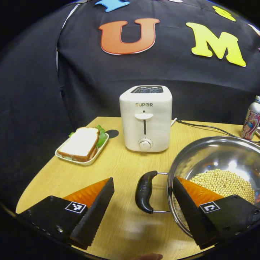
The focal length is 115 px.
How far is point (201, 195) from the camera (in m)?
0.090
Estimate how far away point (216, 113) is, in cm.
51.9
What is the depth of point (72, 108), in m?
0.486
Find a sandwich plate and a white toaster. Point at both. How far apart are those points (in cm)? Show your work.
Sandwich plate: at (80, 146), depth ≈ 24.1 cm
White toaster: at (146, 117), depth ≈ 21.6 cm
Difference across the image ≈ 17.2 cm
Depth difference = 24.1 − 21.6 = 2.5 cm
Straight-line distance = √(difference across the image² + depth difference²) = √(17.2² + 2.5²) = 17.4 cm
